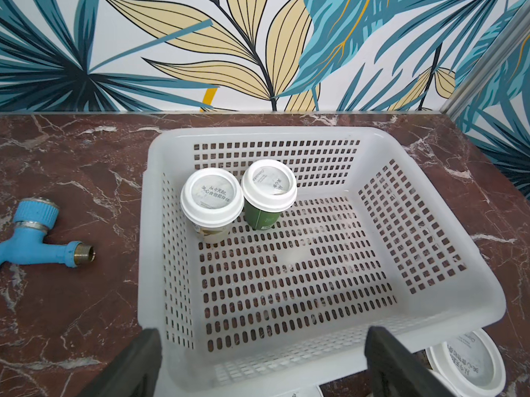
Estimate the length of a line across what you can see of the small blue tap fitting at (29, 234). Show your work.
True span ≈ 7.1 cm
Edge pixels: (26, 198), (33, 264)
Apparent span = sqrt((33 - 26)^2 + (264 - 198)^2) = 66 px
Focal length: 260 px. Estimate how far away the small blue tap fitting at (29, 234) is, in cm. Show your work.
Depth = focal length * true span / apparent span = 260 * 7.1 / 66 = 28.0 cm
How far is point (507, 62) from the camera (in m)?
0.61
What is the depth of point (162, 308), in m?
0.20
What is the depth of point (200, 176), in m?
0.30
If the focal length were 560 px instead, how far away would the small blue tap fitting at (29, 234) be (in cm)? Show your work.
Depth = focal length * true span / apparent span = 560 * 7.1 / 66 = 60.2 cm
